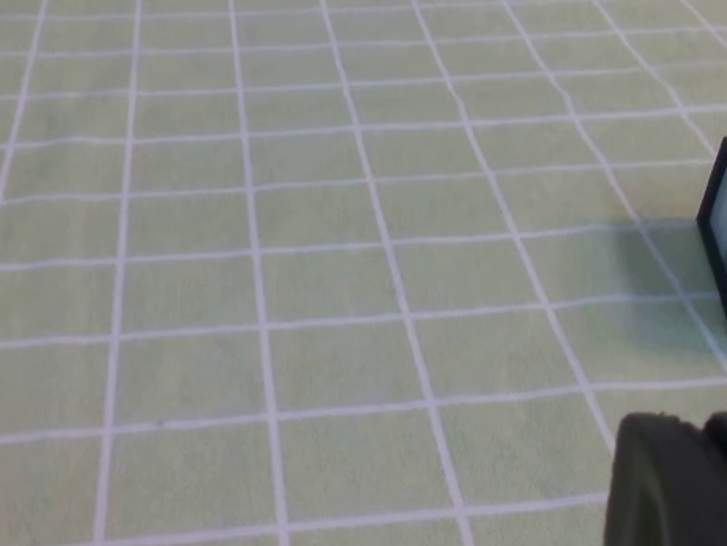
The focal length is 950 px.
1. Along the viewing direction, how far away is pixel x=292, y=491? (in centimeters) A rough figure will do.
26 cm.
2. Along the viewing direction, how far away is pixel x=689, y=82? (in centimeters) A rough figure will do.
45 cm.
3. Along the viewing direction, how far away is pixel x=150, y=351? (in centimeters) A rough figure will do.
30 cm.
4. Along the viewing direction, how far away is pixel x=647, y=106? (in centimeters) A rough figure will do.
43 cm.
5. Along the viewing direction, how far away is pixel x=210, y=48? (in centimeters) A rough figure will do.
46 cm.
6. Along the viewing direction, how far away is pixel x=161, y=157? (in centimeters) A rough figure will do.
39 cm.
